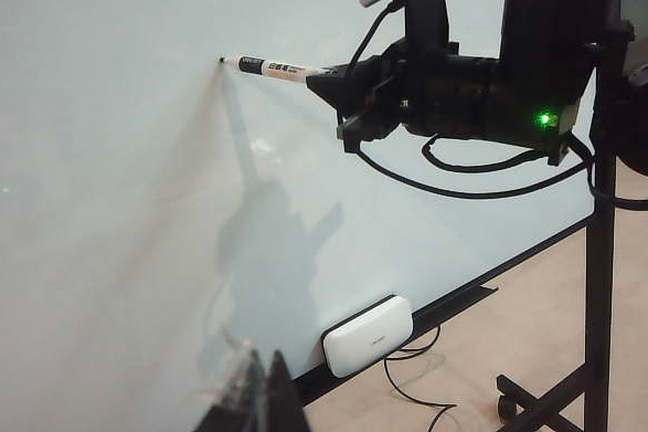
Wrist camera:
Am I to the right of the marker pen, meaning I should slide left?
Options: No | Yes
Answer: Yes
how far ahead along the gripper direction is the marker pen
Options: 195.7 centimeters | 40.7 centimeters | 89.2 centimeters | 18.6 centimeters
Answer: 40.7 centimeters
